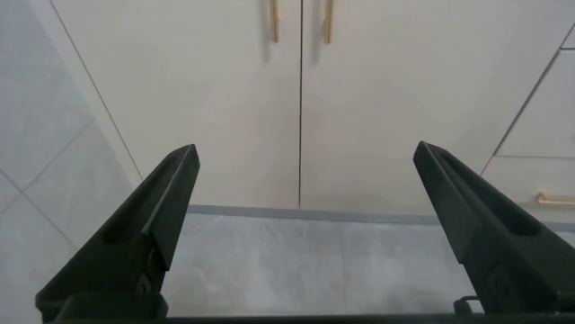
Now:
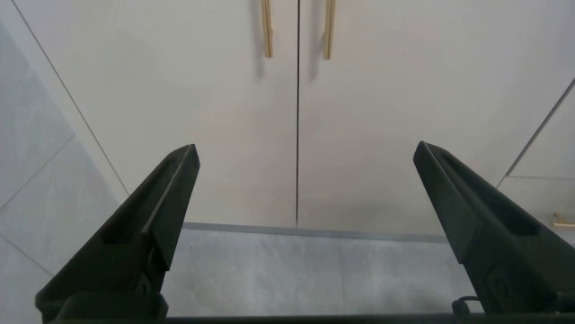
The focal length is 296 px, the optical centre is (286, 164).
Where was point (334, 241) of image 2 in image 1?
[335, 224]
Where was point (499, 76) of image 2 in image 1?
[483, 60]
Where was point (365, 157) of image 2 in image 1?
[363, 138]
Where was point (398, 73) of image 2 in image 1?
[392, 57]
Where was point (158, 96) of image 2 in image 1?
[173, 81]
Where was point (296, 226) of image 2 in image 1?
[299, 208]
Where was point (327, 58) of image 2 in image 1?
[328, 42]
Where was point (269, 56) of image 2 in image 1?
[276, 41]
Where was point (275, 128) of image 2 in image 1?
[280, 110]
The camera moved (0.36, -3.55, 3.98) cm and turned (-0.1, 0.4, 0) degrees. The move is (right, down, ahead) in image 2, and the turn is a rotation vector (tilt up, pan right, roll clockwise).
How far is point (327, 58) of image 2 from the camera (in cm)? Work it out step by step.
Match in image 1: (328, 42)
Lens distortion: small
Corrected for the turn = (328, 42) rotated by (0.1, -0.4, 0) degrees = (326, 42)
Parallax in y = 42 - 58 = -16 px
Pixels from centre = 42 - 164 = -122 px
Depth = (focal length * move down - pixels from centre * move ahead) / parallax = (296 * (-3.55) - (-122) * 3.98) / (-16) = (-1050.8 - (-485.56)) / (-16) = -565.24 / (-16) = 35.3 cm
